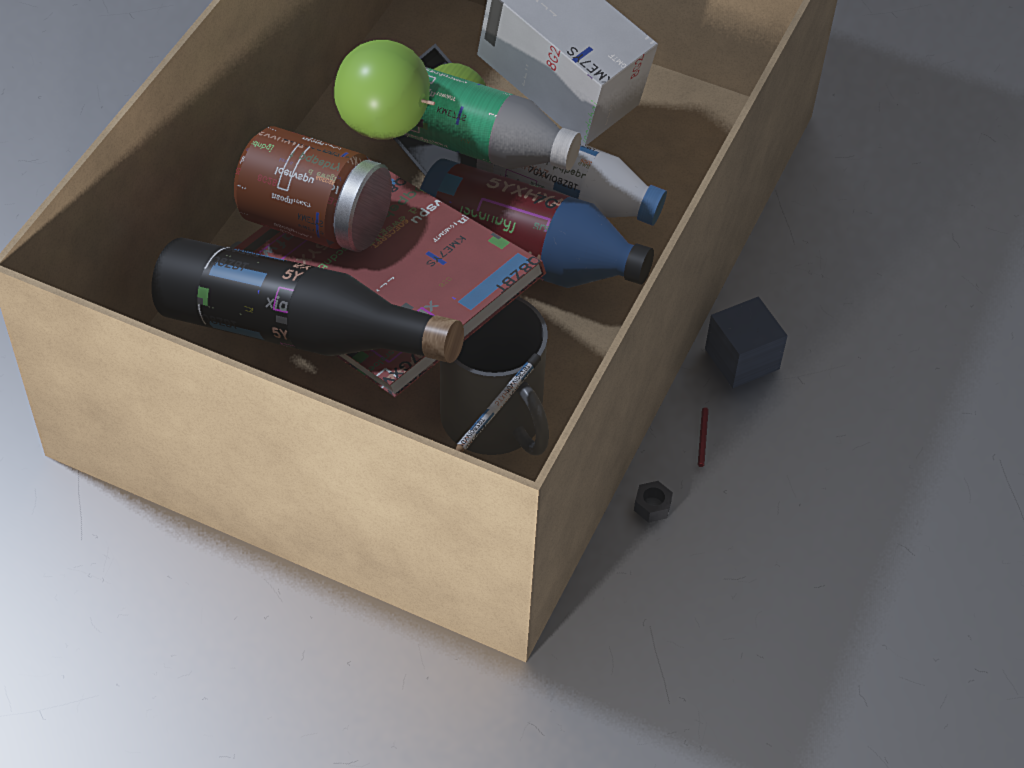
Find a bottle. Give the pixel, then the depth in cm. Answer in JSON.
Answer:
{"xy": [492, 125], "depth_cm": 142.5}

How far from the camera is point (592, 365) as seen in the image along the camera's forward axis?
4.847ft

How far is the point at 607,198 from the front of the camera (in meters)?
1.489

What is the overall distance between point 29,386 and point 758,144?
1.883 feet

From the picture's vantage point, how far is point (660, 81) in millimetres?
1669

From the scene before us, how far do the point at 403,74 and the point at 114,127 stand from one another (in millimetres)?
214

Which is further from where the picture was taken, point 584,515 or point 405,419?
point 405,419

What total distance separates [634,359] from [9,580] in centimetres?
47.7

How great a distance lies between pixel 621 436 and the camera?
53.04 inches

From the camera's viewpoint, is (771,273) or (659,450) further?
(771,273)

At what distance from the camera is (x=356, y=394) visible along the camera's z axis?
1.454 metres

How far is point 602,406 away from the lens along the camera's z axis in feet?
4.063

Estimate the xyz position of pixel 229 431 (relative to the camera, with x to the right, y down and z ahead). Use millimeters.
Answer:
(-190, 32, 1261)

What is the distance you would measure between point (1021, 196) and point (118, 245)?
75.9cm

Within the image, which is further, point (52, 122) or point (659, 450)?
point (52, 122)

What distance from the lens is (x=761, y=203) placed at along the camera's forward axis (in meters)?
1.564

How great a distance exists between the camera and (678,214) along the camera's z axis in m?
1.575

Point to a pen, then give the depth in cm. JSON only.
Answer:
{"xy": [498, 403], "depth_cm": 132.4}

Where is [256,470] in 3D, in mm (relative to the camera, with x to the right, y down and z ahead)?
(-175, 59, 1285)
